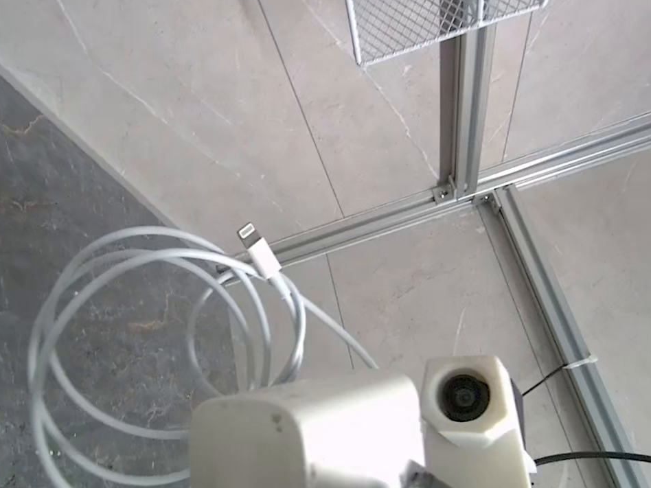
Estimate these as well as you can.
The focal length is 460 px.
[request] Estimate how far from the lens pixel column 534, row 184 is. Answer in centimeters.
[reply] About 79.4 centimeters.
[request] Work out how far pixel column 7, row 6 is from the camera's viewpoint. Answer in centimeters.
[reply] 36.5 centimeters.
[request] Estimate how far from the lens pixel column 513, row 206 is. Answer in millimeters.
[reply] Its depth is about 764 millimeters.
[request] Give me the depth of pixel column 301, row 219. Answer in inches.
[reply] Pixel column 301, row 219 sits about 30.2 inches away.
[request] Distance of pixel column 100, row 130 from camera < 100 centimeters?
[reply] yes
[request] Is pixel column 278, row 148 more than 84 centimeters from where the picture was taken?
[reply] no
